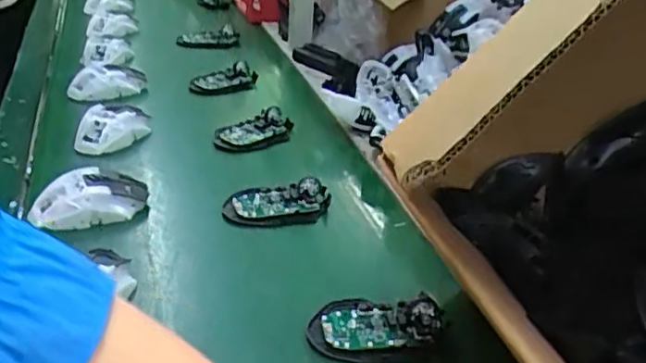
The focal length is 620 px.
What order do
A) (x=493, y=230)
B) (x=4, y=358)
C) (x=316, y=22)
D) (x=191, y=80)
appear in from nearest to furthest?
1. (x=4, y=358)
2. (x=493, y=230)
3. (x=191, y=80)
4. (x=316, y=22)

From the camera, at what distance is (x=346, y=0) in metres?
0.943

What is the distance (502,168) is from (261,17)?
0.780 meters

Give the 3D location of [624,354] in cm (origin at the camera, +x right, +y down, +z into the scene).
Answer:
(17.2, 9.9, 35.6)

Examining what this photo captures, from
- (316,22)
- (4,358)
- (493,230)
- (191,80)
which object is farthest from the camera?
(316,22)

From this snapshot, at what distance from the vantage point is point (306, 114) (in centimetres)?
94.1

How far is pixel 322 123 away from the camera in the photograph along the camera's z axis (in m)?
0.900

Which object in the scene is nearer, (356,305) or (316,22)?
(356,305)

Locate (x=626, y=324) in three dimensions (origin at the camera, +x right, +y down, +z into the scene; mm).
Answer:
(191, 90, 393)

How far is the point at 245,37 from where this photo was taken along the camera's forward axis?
1150 millimetres

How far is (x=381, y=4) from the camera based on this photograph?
0.957 meters

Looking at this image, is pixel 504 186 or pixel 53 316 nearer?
pixel 53 316

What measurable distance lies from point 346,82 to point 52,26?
59.3cm

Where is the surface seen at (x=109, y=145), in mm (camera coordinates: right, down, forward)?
(-258, -43, 756)

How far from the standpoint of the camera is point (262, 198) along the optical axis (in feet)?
2.189

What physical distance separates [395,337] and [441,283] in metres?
0.142

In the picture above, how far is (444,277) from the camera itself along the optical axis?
24.78 inches

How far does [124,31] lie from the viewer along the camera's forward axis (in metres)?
1.083

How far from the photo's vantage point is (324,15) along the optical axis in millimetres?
1054

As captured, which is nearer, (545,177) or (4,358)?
(4,358)

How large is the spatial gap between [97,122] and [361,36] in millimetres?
421

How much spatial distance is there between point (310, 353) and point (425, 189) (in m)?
0.162

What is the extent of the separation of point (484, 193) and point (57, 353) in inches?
15.76
